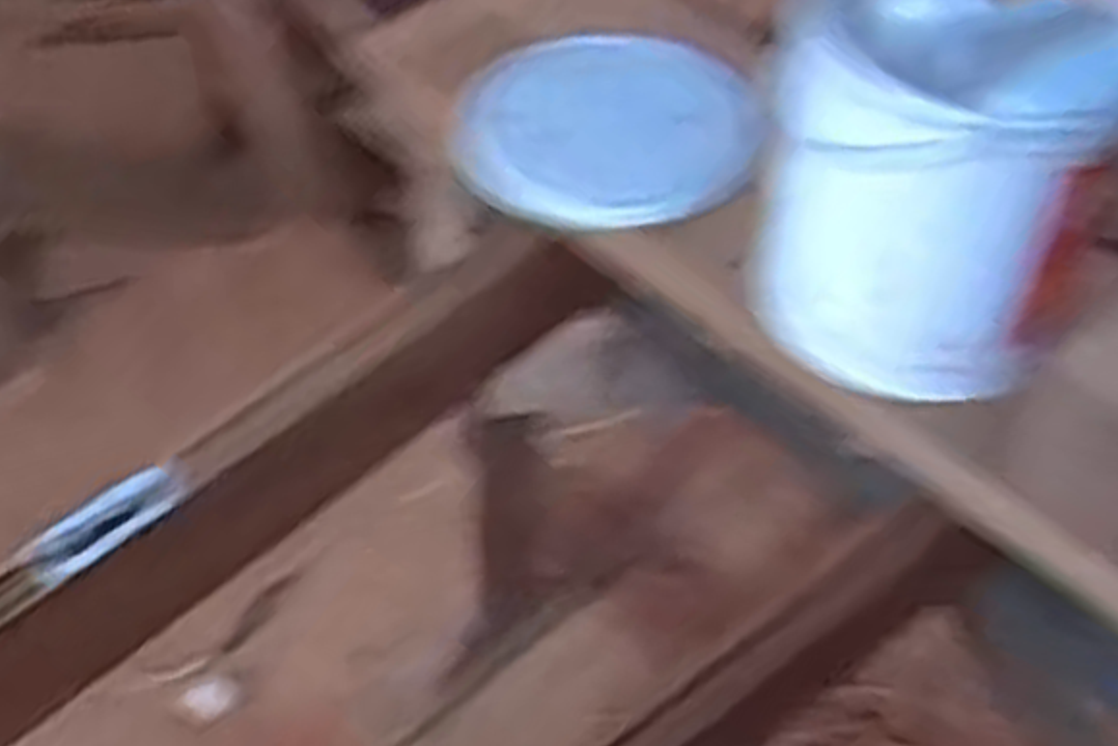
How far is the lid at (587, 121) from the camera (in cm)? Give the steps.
Opposite edges: (450, 129), (764, 129)
Real size ≈ 19.3 cm
Size in pixels = 764 - 450 = 314 px
Focal length ≈ 1490 px
Distance from the camera = focal length × real size / size in pixels = 1490 × 19.3 / 314 = 91.6 cm
